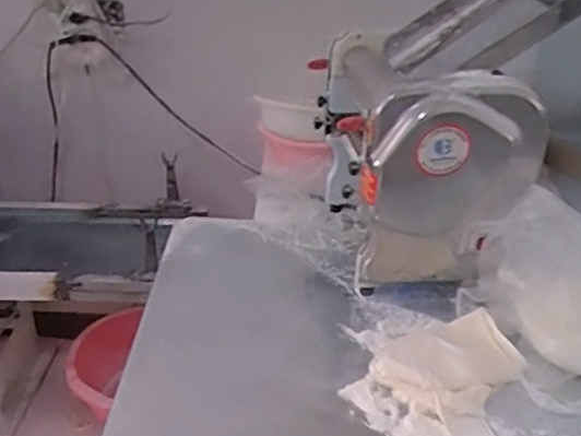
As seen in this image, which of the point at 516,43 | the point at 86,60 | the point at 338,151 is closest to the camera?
the point at 516,43

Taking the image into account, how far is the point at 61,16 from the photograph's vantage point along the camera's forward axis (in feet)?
4.24

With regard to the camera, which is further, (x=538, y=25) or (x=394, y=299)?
(x=394, y=299)

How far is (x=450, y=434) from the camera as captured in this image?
0.86 metres

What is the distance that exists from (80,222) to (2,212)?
195mm

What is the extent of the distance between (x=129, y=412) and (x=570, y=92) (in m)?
1.37

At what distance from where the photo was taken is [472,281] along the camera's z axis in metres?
1.10

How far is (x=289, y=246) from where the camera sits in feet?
4.11

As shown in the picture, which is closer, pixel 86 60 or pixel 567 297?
pixel 567 297

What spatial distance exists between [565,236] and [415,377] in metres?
0.30

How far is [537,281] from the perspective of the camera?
3.019ft

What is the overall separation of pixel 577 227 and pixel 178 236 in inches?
26.30

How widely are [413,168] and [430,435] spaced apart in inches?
14.39

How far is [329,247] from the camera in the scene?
49.68 inches

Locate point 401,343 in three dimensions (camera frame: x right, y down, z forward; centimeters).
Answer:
(17.0, 19.3, 100.9)

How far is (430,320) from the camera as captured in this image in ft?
3.48

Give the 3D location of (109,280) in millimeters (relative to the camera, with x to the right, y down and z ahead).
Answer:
(-414, 143, 1480)

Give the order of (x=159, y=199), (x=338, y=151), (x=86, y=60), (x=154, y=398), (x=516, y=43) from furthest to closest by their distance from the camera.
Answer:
(x=159, y=199), (x=86, y=60), (x=338, y=151), (x=516, y=43), (x=154, y=398)

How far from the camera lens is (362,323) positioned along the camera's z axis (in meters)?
1.06

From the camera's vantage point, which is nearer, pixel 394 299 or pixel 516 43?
pixel 516 43

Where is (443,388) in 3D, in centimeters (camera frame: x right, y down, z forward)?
(20.9, 23.2, 89.7)

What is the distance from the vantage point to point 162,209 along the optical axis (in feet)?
5.72

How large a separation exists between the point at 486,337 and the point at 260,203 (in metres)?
0.57
